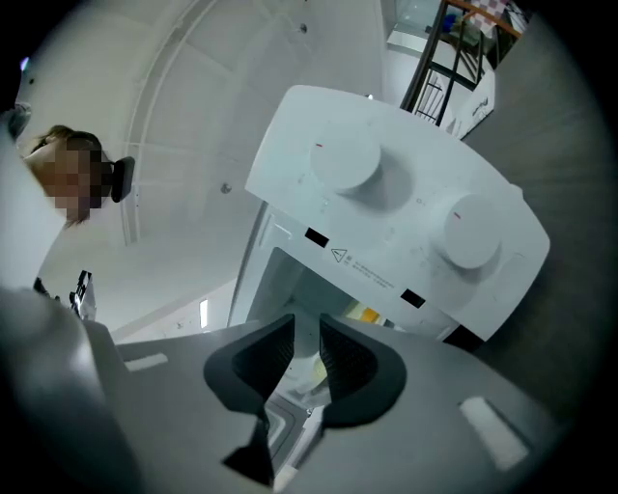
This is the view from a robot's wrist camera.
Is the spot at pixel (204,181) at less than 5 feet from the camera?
No
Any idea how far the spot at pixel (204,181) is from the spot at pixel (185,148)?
In the real scene, the spot at pixel (204,181) and the spot at pixel (185,148) are separated by 2.3 feet, point to point.
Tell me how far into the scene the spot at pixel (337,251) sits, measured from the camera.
The depth at the spot at pixel (337,251) is 0.4 feet.
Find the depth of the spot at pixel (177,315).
Seen from the camera, the spot at pixel (177,315) lies at a depth of 8.1 feet.
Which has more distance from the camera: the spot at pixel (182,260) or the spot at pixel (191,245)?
Measured from the camera, the farther of the spot at pixel (191,245) and the spot at pixel (182,260) is the spot at pixel (191,245).
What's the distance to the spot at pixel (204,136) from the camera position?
The camera sees the spot at pixel (204,136) at a depth of 5.8 feet.
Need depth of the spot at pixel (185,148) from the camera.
In camera coordinates, the spot at pixel (185,148) has a depth of 5.4 feet.
